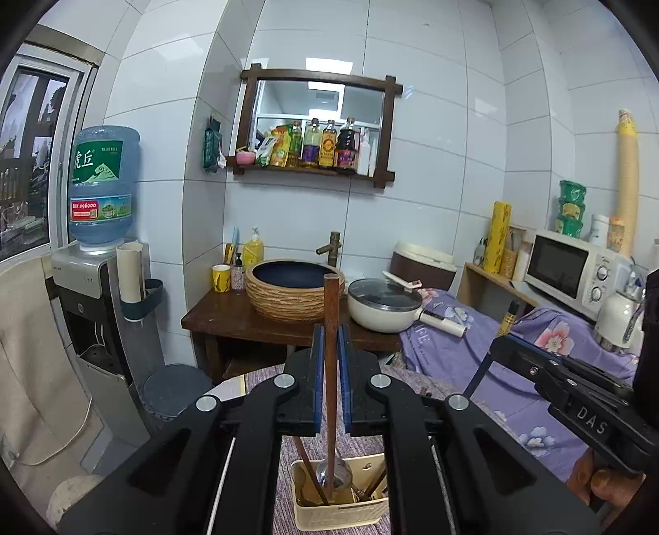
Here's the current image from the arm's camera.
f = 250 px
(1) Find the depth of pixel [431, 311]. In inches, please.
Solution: 33.1 in.
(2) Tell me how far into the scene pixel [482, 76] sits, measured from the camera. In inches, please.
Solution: 37.4 in.
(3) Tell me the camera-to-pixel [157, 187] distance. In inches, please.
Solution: 27.6 in.
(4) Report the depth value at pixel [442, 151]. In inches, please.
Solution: 42.9 in.
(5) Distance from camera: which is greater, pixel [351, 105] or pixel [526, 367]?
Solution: Pixel [351, 105].
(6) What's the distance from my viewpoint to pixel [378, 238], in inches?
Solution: 47.2 in.
